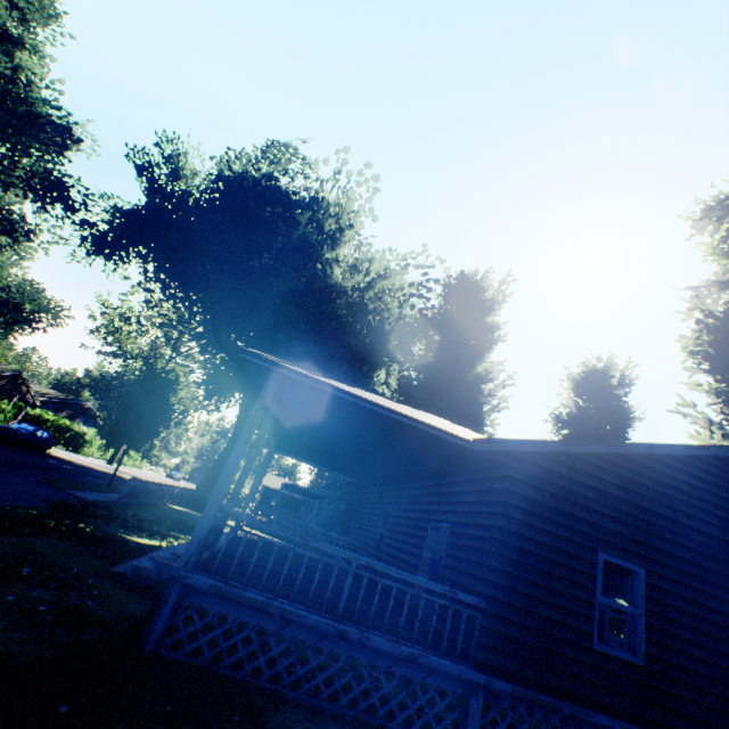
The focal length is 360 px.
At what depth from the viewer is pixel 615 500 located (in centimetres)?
749

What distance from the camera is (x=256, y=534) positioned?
19.3ft

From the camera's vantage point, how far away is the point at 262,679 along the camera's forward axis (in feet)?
17.4

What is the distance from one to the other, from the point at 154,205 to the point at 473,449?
31.9 m

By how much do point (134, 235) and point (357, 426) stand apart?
2741 cm

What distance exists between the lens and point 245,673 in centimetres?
546

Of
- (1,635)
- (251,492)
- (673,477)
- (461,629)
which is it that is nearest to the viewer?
(1,635)

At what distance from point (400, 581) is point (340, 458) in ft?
14.5

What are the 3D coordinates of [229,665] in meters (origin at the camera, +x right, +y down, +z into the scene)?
(-1.95, 4.36, 5.27)

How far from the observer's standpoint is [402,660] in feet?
18.9

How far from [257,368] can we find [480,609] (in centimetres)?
2512

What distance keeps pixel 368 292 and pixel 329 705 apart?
18.8 metres

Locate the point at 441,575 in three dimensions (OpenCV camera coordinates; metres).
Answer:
(1.70, 4.67, 8.06)

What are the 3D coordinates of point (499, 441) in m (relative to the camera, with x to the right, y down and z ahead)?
(2.48, 1.41, 6.70)

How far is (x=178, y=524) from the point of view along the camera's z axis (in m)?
17.3

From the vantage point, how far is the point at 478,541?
23.6ft

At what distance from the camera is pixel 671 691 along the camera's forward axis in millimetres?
6426

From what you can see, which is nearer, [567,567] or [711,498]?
[567,567]

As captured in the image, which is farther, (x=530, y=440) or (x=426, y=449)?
(x=426, y=449)

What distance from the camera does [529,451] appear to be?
695cm

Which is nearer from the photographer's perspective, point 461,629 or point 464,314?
point 461,629

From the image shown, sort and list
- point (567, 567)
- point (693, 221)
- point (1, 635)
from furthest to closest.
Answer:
point (693, 221)
point (567, 567)
point (1, 635)

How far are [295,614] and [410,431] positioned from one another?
11.9ft
